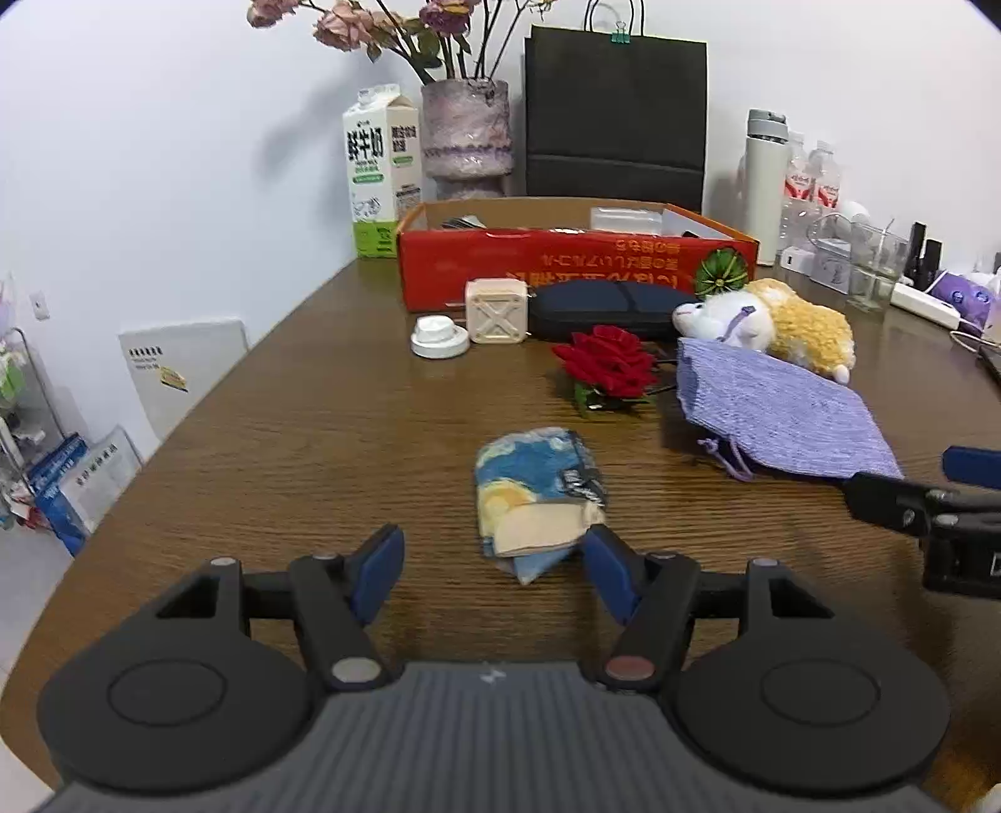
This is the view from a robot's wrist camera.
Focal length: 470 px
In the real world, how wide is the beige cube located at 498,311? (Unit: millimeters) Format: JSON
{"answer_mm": 44}

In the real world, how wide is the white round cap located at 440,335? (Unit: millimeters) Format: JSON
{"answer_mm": 41}

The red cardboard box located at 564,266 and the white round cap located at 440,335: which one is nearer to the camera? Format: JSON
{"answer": "white round cap"}

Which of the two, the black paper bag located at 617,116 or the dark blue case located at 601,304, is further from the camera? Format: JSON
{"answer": "black paper bag"}

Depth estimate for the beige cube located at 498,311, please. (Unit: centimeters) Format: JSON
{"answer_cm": 32.2}

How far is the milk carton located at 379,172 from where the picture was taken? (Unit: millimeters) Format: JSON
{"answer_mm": 507}

